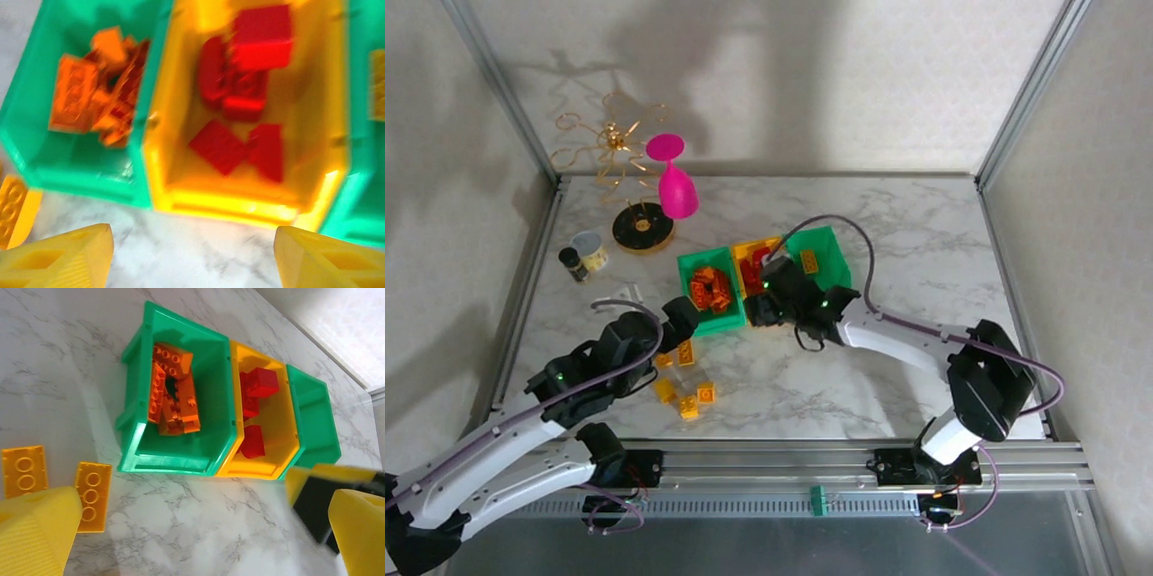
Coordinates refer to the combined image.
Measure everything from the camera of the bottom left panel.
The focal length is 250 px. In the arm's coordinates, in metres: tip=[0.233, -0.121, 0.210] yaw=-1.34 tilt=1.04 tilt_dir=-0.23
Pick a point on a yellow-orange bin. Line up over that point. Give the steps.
Yellow-orange bin: at (254, 465)
Where the gripper would land: (88, 508)
Error right in the image: about 0.199 m
Error up in the image: about 0.062 m
Image right, in the arm's axes = (cos(yaw), sin(yaw)) = (cos(-1.34), sin(-1.34)) = (0.229, -0.973)
Image up, in the arm's axes = (-sin(yaw), cos(yaw)) = (0.973, 0.229)
Move = error right * image right + error up * image up = 0.199 * (0.229, -0.973) + 0.062 * (0.973, 0.229) = (0.106, -0.179) m
Target = tip + move = (0.233, -0.121) + (0.106, -0.179) = (0.339, -0.300) m
Length of the move = sqrt(0.106^2 + (-0.179)^2) = 0.208 m
Lined up already (within 0.02 m)? 0.208 >= 0.02, so no
